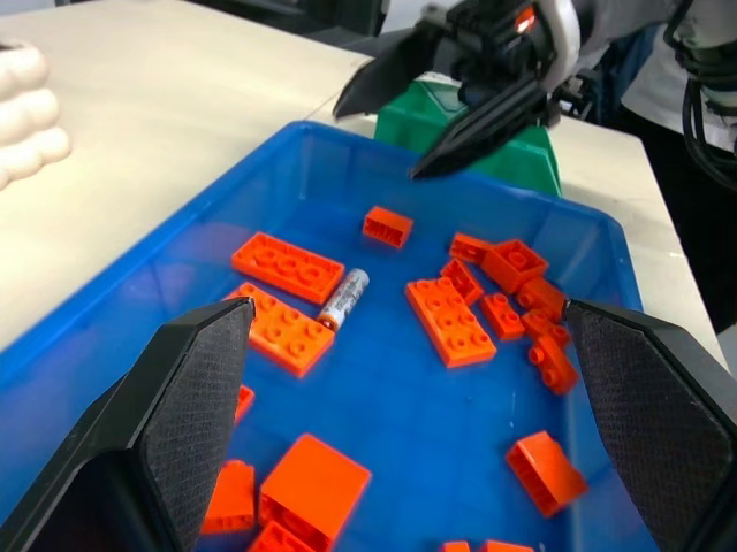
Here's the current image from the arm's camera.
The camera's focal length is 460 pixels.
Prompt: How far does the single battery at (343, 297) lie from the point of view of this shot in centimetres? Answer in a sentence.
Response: Its depth is about 25.8 cm.

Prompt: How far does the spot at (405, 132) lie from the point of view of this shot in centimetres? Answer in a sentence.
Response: Its depth is about 33.6 cm.

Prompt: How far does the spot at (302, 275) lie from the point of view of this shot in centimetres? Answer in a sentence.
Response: Its depth is about 26.4 cm.

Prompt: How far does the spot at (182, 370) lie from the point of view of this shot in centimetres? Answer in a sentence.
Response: Its depth is about 6.7 cm.

